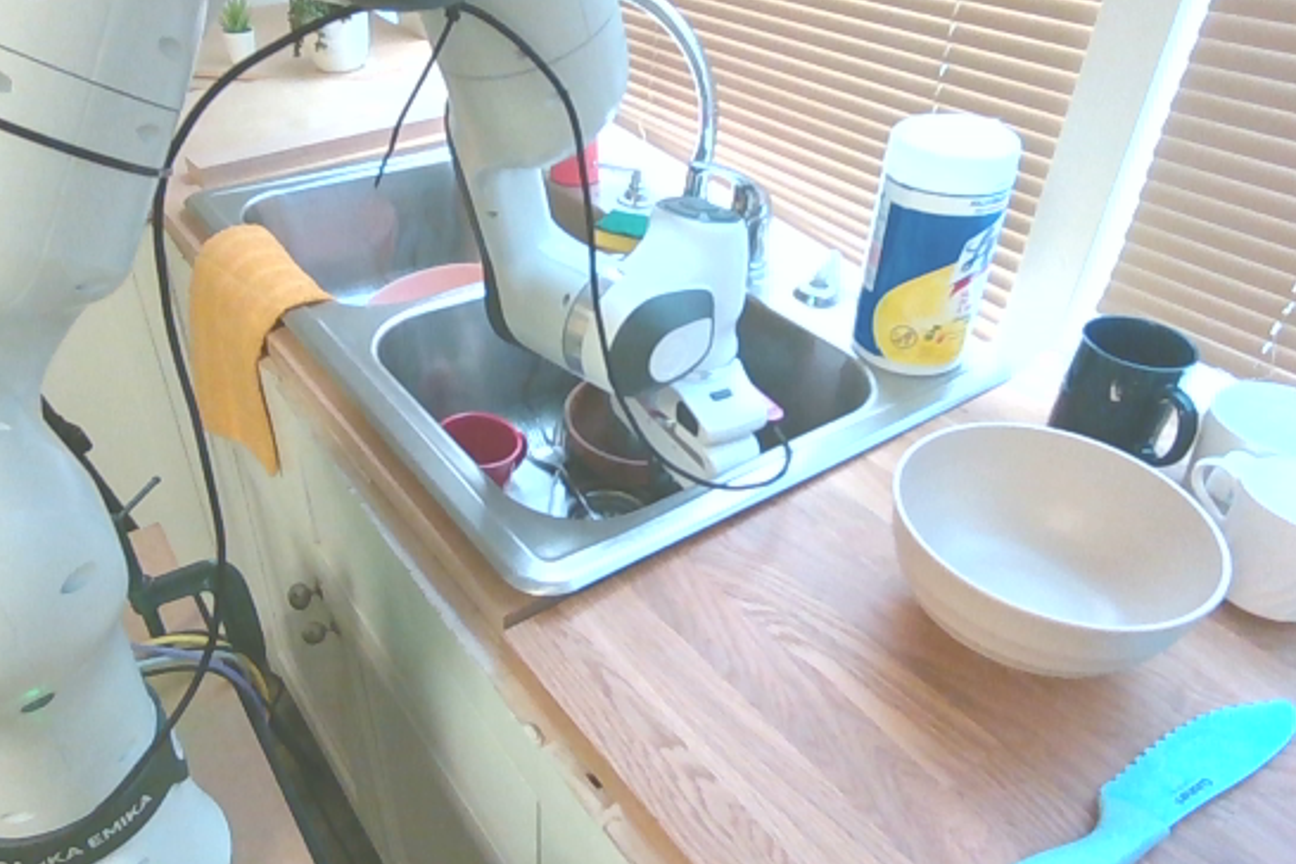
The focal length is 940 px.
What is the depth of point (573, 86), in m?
0.504
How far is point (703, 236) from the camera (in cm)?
69.9
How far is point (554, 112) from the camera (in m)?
0.513
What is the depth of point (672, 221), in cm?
70.3
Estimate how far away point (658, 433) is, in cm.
85.7
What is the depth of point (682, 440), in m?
0.822
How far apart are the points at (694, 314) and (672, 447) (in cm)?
18.2
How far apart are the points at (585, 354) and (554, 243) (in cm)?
10.2
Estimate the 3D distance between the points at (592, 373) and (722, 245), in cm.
13.9
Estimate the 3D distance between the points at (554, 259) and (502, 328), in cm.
7.3
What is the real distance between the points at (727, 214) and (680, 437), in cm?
20.7
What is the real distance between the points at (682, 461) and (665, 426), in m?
0.039
